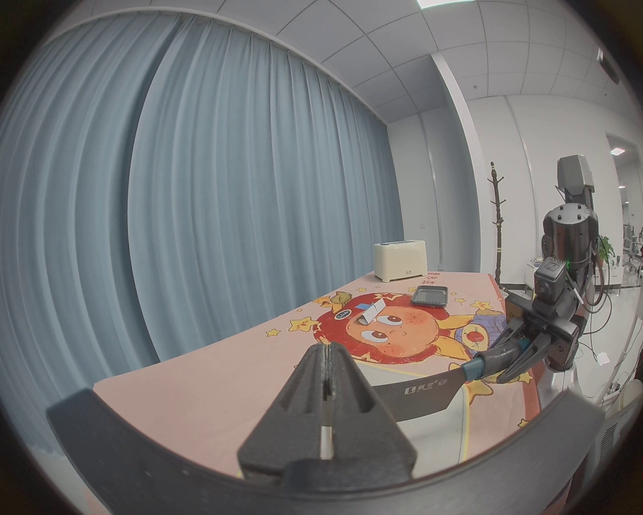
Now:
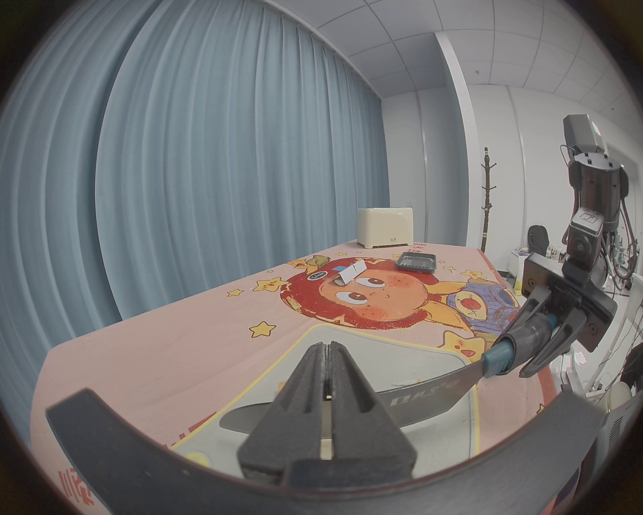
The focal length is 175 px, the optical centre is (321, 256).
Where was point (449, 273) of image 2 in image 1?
[459, 306]
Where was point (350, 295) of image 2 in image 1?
[373, 333]
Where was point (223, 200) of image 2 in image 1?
[248, 238]
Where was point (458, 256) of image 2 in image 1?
[469, 285]
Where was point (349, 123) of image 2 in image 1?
[358, 153]
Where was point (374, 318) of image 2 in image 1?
[394, 354]
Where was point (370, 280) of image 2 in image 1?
[389, 317]
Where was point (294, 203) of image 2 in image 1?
[312, 236]
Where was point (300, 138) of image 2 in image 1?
[315, 174]
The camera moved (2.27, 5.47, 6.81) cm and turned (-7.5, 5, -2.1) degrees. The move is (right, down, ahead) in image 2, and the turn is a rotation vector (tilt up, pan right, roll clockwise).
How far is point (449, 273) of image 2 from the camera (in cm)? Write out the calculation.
Match in image 1: (459, 306)
Lens distortion: too large to triangulate
Estimated depth ≈ 37.4 cm
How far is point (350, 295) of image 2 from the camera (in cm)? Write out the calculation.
Match in image 1: (373, 333)
Lens distortion: too large to triangulate
Estimated depth ≈ 32.2 cm
